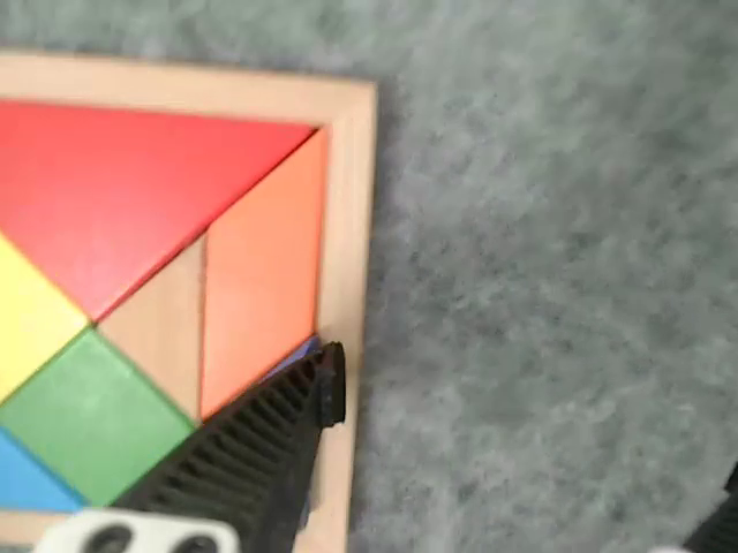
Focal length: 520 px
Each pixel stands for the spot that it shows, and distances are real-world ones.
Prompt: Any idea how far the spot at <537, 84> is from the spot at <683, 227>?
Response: About 50 millimeters.

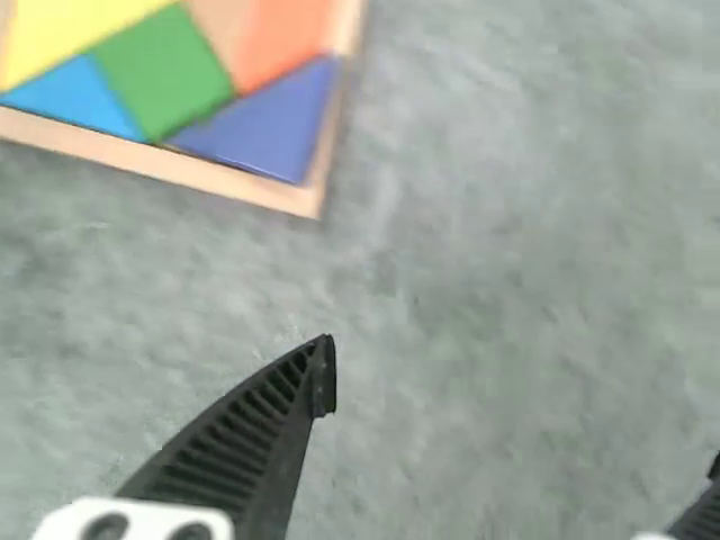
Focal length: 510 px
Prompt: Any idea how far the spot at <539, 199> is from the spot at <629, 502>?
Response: About 133 millimeters.

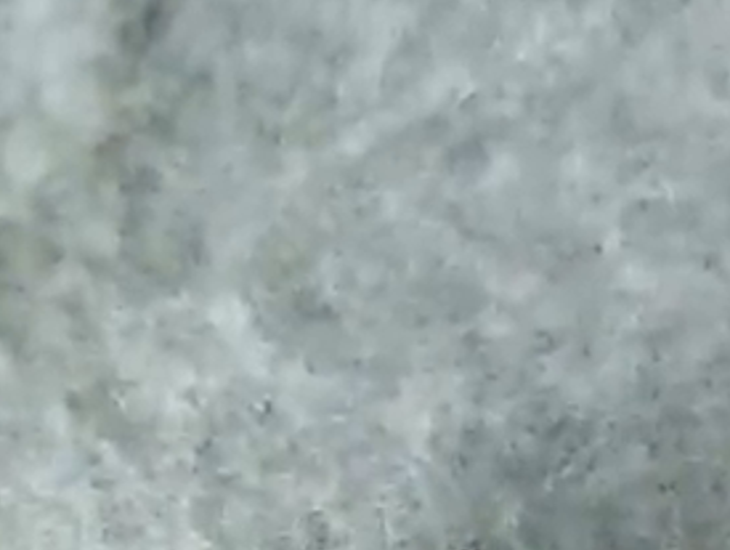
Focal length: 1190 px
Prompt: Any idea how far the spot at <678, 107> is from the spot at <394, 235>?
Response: About 36 millimeters.

